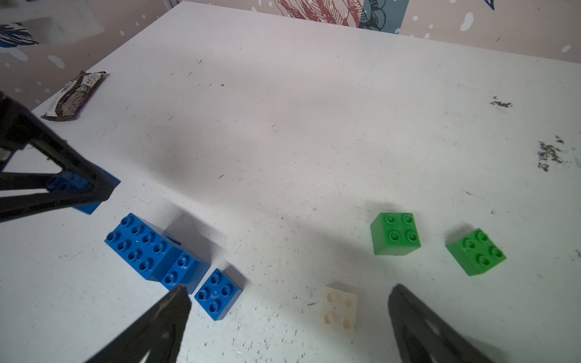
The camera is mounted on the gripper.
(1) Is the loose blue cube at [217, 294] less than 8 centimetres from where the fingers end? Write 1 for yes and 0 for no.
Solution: 0
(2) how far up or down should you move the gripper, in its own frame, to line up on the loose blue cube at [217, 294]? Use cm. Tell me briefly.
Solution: The gripper should go 9.5 centimetres down.
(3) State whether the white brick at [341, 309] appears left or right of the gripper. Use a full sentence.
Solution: To center on the white brick at [341, 309], the arm must translate right.
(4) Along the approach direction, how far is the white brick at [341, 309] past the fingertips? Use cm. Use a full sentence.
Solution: The forward distance from the fingertips along the tool axis to the white brick at [341, 309] is 5.4 centimetres.
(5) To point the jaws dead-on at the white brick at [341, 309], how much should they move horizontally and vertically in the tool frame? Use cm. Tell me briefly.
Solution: You'd move 4.6 centimetres right and 9.4 centimetres down.
